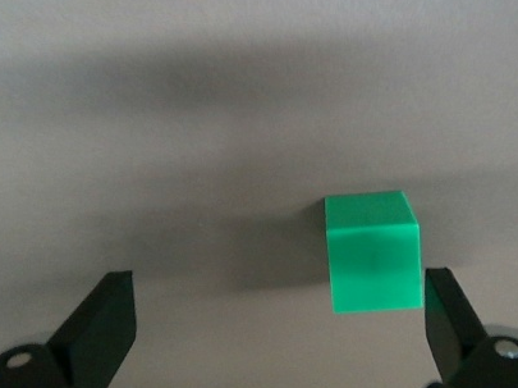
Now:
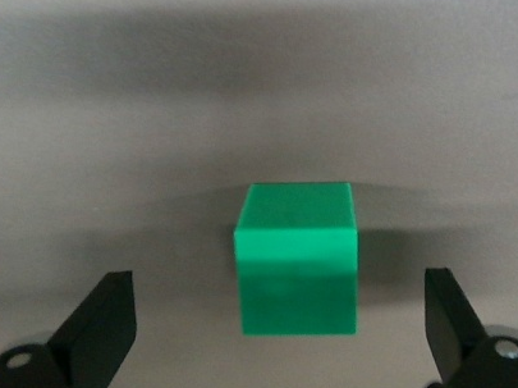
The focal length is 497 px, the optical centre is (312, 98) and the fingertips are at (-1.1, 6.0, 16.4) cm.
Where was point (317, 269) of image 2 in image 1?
[390, 256]
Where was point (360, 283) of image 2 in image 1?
[422, 265]
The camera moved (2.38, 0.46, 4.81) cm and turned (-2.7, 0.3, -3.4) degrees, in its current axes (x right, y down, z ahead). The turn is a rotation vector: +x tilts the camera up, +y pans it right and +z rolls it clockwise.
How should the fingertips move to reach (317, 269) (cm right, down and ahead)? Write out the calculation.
Match in image 1: (390, 256)
Lens distortion: small
Corrected for the turn = (390, 256) rotated by (2.7, -0.3, 3.4) degrees = (378, 235)
Shift in x = 378 - 317 = 61 px
Pixels from centre = 378 - 312 = 66 px
Depth = (focal length * move right - pixels from centre * move ahead) / shift = (497 * 2.38 - 66 * 4.81) / 61 = (1182.86 - 317.46) / 61 = 865.4 / 61 = 14.2 cm
Right of the camera = (x - centre x) * depth / focal length = (317 - 312) * 14.2 / 497 = 0.1 cm
Down from the camera = (y - centre y) * depth / focal length = (269 - 98) * 14.2 / 497 = 4.9 cm
From the fingertips = (right, down, depth) - fingertips = (0.1, 4.9, 14.2) - (-1.1, 6.0, 16.4) = (1.2, -1.1, -2.2) cm
Between the fingers? maybe
